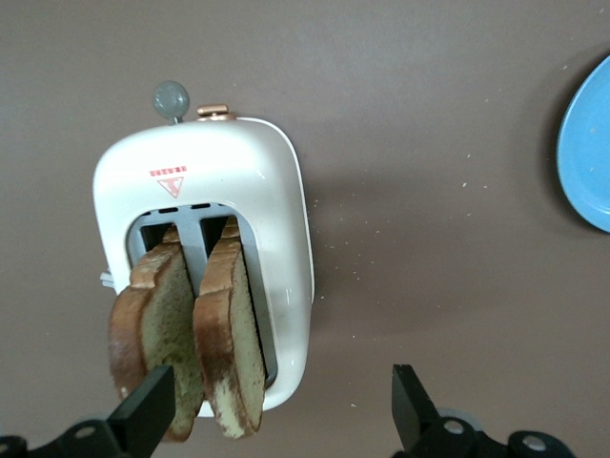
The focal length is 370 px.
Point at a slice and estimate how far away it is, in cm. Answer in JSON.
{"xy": [227, 345], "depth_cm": 18.8}
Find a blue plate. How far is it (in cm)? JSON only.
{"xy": [583, 147], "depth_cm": 36.8}
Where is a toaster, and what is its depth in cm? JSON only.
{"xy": [189, 176], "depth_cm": 23.4}
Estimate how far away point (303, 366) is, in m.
0.290
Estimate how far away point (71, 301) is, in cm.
44.4
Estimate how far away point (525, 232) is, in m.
0.404
